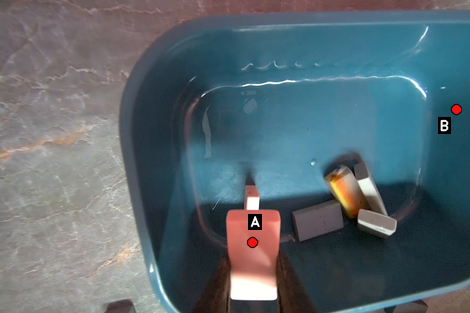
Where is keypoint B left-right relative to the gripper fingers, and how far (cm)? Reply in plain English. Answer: Laterally, keypoint B lies away from the gripper tips by 16.7 centimetres right.
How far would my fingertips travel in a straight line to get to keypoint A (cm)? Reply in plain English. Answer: Keypoint A lies roughly 1.7 centimetres from the fingertips.
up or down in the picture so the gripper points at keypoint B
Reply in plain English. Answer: In the camera picture, the jaws need to travel toward keypoint B by going up.
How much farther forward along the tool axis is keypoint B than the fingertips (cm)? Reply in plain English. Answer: Keypoint B lies ahead of the gripper tips, along the gripper axis, by 8.6 centimetres.
